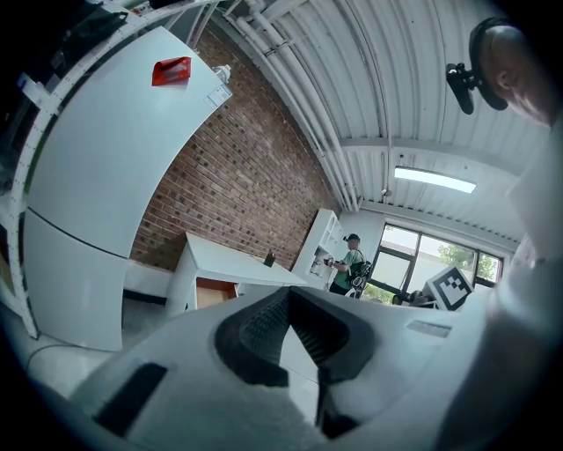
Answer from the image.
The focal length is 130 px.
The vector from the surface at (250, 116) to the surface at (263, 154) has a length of 1.4 ft.
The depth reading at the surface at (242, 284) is 4.5 ft.
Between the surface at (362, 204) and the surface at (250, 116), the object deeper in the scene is the surface at (362, 204).
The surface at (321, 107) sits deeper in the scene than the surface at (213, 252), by 0.9 ft.
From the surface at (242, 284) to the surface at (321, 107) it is 7.2 ft.
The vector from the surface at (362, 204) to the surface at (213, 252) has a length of 11.3 ft.
